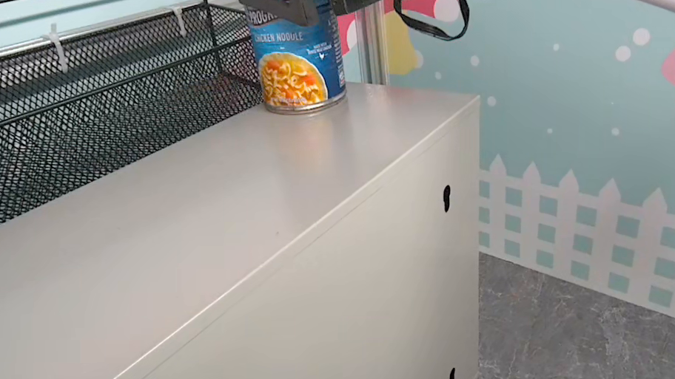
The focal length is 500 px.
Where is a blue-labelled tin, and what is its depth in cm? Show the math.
Position in the image: (300, 52)
Edges: (257, 63), (339, 46)
Apparent span = sqrt((339 - 257)**2 + (63 - 46)**2) = 84 px
True span ~ 7.8 cm
Depth = focal length * true span / apparent span = 500 * 7.8 / 84 = 46.4 cm
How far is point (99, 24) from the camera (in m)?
0.53
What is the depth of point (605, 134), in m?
0.69
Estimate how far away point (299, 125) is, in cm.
45.2
